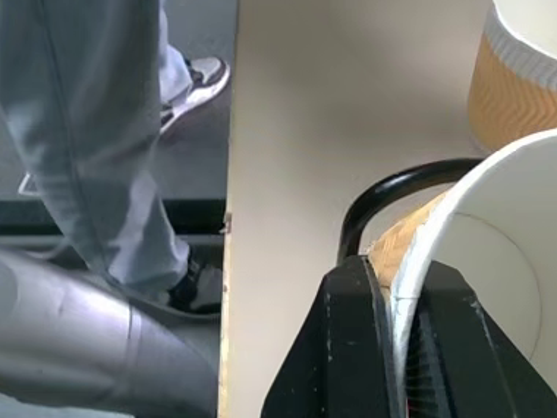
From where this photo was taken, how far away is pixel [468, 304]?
I'd estimate 72 mm.
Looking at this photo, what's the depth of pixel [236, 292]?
Maybe 268 mm.
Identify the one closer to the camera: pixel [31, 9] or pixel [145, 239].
Pixel [31, 9], by the look of it.
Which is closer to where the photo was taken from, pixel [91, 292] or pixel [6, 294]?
Pixel [6, 294] is in front.
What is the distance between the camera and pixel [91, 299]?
Looks like 465 mm.
